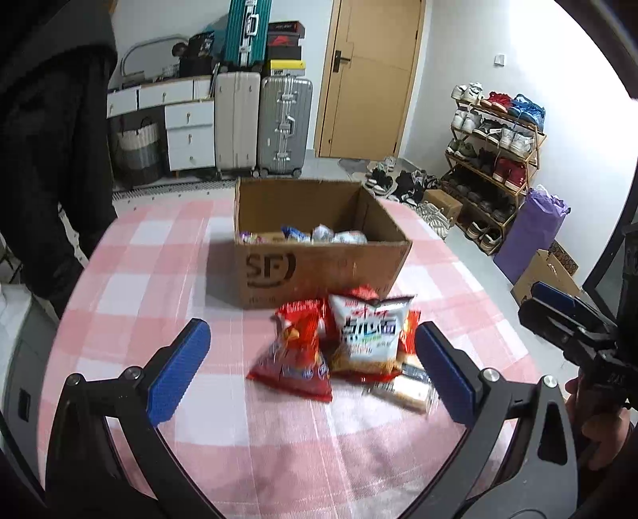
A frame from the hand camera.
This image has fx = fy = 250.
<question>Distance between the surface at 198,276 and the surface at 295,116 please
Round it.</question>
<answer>1.75 m</answer>
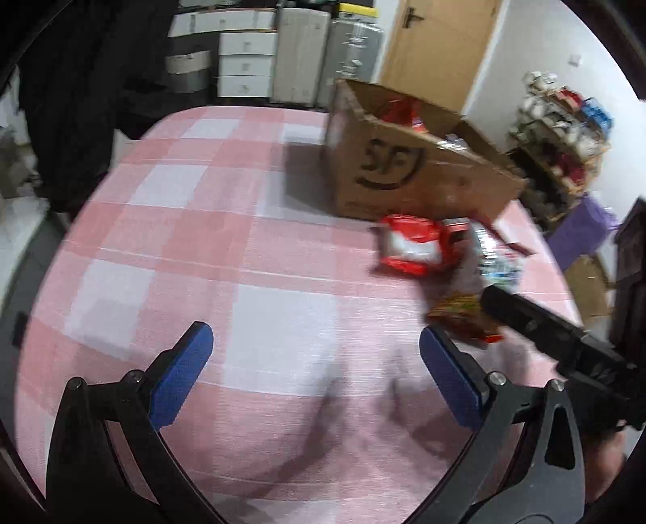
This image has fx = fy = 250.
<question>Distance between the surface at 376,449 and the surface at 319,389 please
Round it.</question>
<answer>0.07 m</answer>
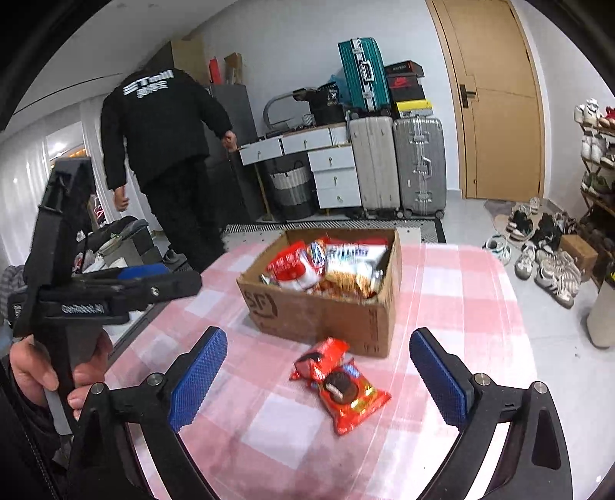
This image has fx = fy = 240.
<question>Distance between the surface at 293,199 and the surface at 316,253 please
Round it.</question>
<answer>2.02 m</answer>
